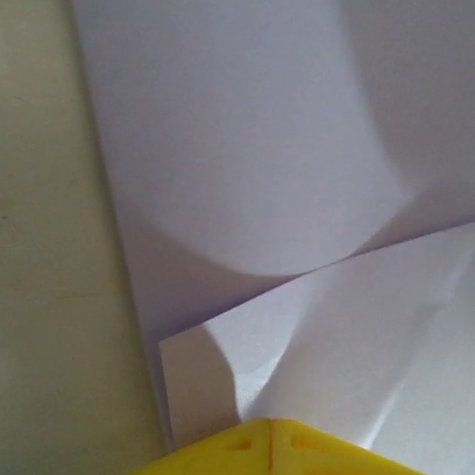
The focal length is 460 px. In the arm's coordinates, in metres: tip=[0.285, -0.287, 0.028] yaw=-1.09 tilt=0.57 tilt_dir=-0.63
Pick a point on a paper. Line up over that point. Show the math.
Paper: pixel (286, 169)
Where the gripper would land: (247, 421)
Offset right in the picture ≈ 0.010 m
Offset up in the picture ≈ 0.054 m
Picture right, in the arm's axes = (cos(yaw), sin(yaw)) = (cos(-1.09), sin(-1.09)) = (0.462, -0.887)
Picture up, in the arm's axes = (-sin(yaw), cos(yaw)) = (0.887, 0.462)
Move = offset right * picture right + offset up * picture up = 0.010 * (0.462, -0.887) + 0.054 * (0.887, 0.462) = (0.053, 0.016) m
Goal = tip + move = (0.285, -0.287) + (0.053, 0.016) = (0.338, -0.271) m
Distance to move = sqrt(0.053^2 + 0.016^2) = 0.055 m
Lined up before the move (within 0.02 m)? 0.055 >= 0.02, so no
